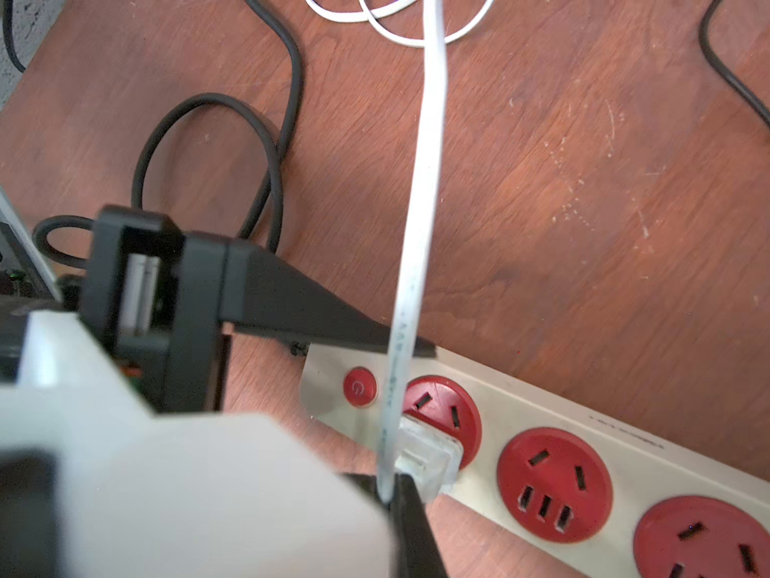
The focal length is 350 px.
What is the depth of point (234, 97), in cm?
24.4
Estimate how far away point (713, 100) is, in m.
0.15
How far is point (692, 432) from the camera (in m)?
0.13
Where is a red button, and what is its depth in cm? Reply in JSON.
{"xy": [360, 388], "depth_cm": 14.8}
